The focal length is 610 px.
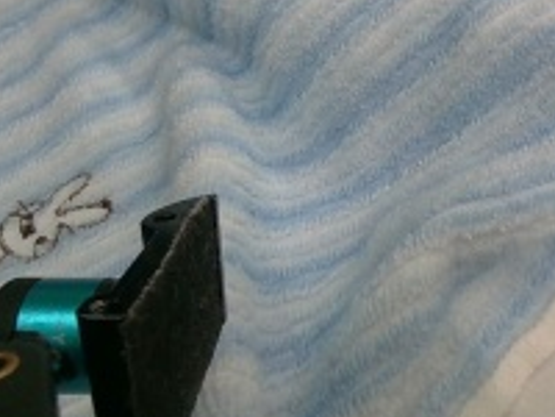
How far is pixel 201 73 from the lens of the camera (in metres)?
0.195

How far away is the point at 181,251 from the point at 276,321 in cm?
5.5

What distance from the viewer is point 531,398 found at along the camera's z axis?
12.3 cm

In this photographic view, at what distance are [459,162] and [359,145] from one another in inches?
1.13

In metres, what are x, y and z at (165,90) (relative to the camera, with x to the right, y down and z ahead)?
(-0.035, -0.037, 0.195)

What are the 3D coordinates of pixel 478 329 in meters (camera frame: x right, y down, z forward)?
(0.046, 0.028, 0.134)

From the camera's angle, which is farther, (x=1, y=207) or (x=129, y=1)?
(x=129, y=1)

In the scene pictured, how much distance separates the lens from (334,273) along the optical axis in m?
0.147

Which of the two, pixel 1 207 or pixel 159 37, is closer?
pixel 1 207

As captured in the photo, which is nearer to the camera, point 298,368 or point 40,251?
point 298,368

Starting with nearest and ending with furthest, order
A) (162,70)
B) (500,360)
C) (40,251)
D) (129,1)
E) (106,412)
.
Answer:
1. (106,412)
2. (500,360)
3. (40,251)
4. (162,70)
5. (129,1)

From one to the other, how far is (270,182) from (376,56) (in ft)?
0.157

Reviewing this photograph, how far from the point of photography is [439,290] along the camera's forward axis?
5.53 inches

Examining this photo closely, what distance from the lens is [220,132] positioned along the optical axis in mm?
179

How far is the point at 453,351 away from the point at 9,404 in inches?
3.80

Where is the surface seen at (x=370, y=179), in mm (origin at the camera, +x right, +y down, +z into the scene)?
(26, -8, 162)

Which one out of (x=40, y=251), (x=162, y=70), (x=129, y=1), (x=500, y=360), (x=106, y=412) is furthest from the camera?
(x=129, y=1)

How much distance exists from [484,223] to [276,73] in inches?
3.14

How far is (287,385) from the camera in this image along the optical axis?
12.9 cm

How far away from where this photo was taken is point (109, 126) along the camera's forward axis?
19.1 cm

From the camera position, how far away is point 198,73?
19.5 centimetres

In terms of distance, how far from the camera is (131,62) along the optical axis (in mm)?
209

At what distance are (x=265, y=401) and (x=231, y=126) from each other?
84mm
